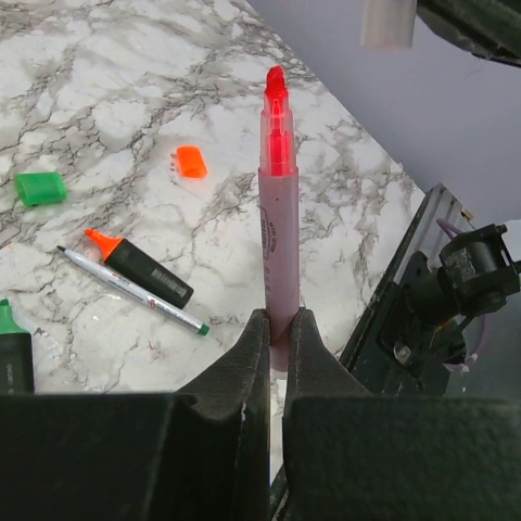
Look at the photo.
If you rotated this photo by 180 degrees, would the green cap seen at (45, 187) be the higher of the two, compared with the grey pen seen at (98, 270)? No
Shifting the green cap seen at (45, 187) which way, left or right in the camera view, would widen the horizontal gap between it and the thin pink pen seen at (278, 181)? Left
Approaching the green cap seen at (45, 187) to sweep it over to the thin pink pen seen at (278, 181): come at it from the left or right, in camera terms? Left
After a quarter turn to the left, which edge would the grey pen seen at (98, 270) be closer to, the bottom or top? Bottom
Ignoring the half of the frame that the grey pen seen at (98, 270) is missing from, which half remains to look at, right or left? Left
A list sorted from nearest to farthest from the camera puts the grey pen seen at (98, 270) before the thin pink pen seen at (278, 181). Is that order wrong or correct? Wrong
